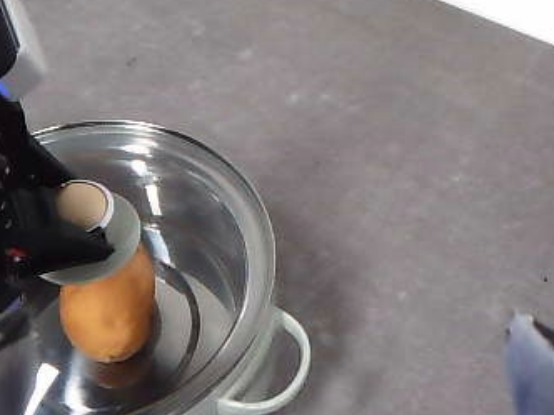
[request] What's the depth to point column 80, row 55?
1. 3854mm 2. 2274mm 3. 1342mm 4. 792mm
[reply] 4.
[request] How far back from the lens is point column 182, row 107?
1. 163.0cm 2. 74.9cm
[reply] 2.
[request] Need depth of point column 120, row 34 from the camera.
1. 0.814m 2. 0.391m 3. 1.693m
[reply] 1.
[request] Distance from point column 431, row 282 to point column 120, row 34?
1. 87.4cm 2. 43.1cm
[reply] 2.
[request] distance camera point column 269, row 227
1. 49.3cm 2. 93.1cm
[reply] 1.
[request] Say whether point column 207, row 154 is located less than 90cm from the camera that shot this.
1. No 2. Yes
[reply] 2.
